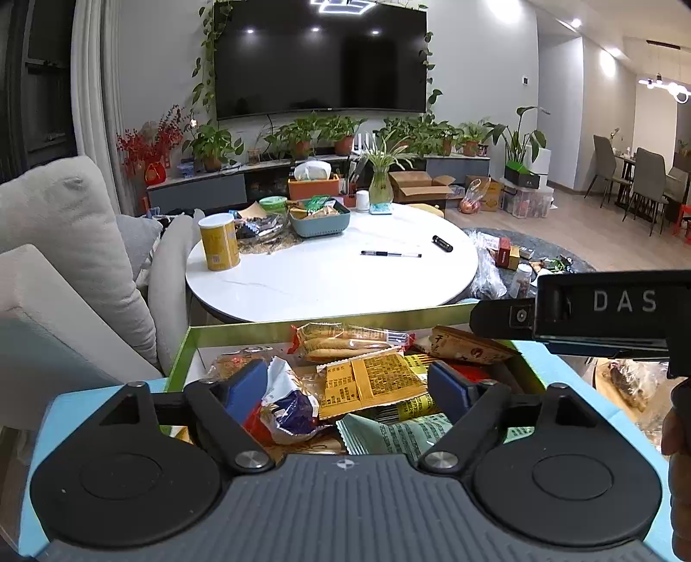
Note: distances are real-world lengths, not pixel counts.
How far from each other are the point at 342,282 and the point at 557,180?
3.940 meters

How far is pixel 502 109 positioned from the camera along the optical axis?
2.328 m

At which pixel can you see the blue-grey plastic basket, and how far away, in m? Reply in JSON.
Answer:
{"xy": [320, 220], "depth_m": 0.794}

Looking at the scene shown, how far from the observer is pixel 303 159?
196.3cm

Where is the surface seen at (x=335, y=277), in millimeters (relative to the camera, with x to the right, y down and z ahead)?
(-20, -25, 642)

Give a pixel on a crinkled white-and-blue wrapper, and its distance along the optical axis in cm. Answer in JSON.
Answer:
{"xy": [285, 401], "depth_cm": 17.1}

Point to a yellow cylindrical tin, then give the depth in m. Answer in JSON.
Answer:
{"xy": [220, 242], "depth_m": 0.648}

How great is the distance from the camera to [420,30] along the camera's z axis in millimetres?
1789

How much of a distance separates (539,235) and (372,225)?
167.2 cm

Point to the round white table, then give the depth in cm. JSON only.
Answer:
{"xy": [332, 277], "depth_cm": 64.2}

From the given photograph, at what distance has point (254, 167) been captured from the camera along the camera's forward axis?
185.5 cm

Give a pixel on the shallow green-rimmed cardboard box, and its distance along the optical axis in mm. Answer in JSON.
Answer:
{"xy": [258, 330], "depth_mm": 257}

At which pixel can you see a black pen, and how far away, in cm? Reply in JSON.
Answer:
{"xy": [391, 254], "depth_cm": 71.8}

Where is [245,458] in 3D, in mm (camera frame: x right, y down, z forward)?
(-21, 36, 60)

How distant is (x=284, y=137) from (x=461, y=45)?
166.3 cm

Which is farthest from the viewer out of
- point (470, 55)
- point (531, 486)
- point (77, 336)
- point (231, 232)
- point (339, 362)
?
point (470, 55)

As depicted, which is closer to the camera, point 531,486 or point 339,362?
point 531,486

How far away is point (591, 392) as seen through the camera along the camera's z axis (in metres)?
0.245

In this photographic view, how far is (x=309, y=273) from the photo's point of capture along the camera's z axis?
2.161 feet

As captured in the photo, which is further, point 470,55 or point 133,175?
point 470,55

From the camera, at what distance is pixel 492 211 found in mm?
2268

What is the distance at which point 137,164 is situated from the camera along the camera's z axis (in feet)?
5.302

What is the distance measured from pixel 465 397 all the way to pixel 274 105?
218.7 centimetres
